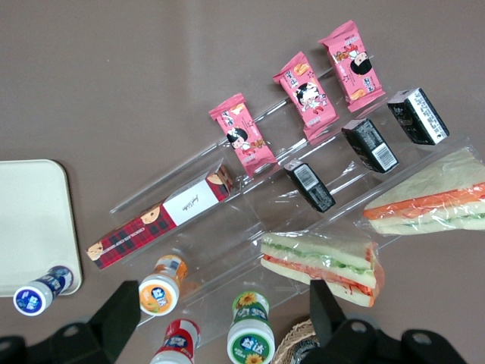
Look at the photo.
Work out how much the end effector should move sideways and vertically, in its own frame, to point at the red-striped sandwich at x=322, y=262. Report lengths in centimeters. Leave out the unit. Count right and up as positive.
9.3, -5.6
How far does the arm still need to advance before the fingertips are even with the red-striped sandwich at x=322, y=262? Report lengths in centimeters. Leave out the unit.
16.1
